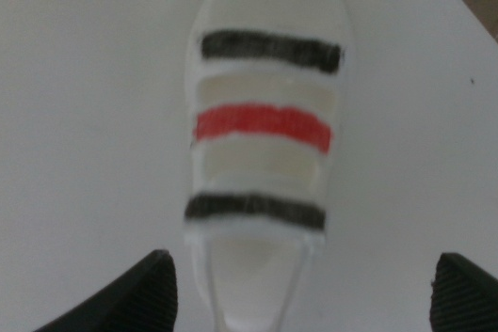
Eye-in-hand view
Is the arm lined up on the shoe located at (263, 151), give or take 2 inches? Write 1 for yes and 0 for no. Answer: 1
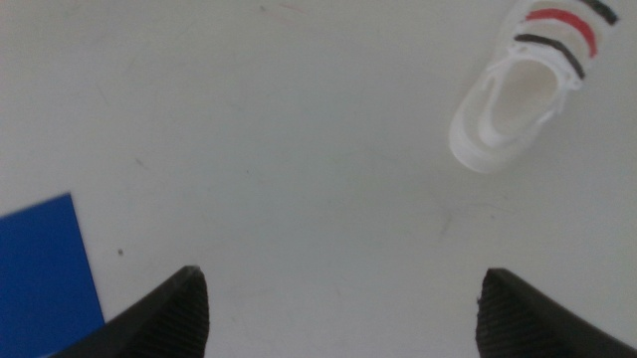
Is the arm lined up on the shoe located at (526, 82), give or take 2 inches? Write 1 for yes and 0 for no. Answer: 0
